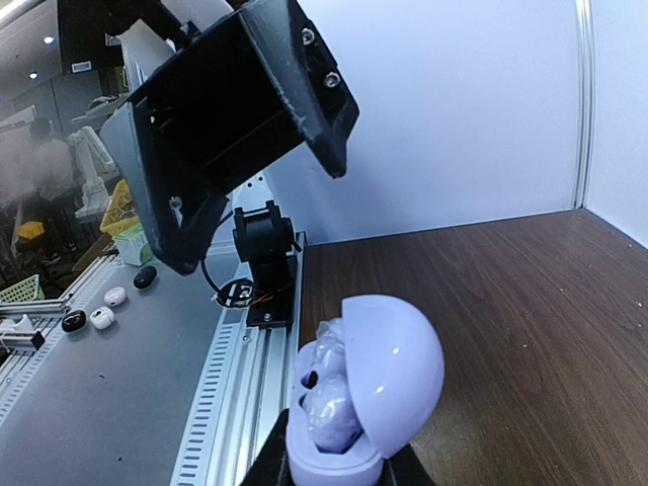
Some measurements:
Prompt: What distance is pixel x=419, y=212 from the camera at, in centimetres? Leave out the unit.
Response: 74.4

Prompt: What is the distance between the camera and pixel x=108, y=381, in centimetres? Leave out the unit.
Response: 39.5

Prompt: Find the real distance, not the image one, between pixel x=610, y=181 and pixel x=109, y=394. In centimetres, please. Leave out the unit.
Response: 106.2

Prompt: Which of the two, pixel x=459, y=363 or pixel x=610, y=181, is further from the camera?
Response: pixel x=610, y=181

